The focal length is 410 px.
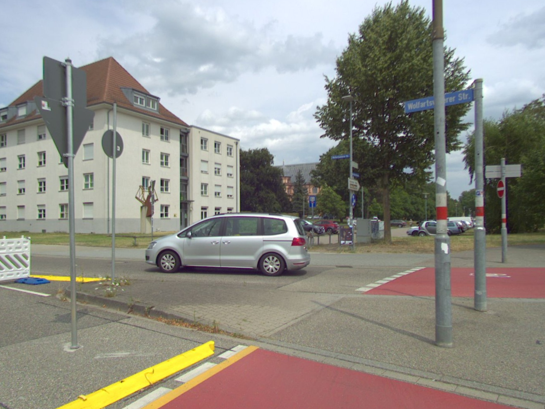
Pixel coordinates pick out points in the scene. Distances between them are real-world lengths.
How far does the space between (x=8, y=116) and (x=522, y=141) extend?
5061 centimetres

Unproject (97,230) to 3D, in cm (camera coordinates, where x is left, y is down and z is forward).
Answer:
(1593, 227, 3605)

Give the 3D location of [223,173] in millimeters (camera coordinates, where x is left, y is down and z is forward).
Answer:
(6426, -3934, 53279)

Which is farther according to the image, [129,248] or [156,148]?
[156,148]

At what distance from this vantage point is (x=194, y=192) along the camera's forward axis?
47699 millimetres

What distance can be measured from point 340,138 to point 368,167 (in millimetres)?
2031

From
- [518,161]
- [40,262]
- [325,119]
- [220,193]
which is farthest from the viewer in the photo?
[220,193]

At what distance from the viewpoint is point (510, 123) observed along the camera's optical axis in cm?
3633

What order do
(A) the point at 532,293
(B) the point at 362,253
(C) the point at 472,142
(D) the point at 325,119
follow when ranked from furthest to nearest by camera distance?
(C) the point at 472,142 > (D) the point at 325,119 > (B) the point at 362,253 > (A) the point at 532,293

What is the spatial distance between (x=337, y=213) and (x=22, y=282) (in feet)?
153

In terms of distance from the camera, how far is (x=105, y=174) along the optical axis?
35931mm

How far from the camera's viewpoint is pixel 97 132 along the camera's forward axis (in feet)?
120

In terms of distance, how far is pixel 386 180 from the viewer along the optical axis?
22.2 m

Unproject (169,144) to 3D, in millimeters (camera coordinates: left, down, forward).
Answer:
(11199, -6332, 43889)

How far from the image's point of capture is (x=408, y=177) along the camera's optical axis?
23.2m

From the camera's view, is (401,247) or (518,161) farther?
(518,161)

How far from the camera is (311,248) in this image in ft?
35.4

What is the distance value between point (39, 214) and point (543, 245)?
41.7 m

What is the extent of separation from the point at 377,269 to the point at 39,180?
38.8 metres

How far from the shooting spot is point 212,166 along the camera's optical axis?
51221 millimetres

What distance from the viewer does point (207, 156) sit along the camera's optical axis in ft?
165

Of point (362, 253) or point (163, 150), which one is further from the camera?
point (163, 150)

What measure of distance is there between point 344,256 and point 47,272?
1123 cm
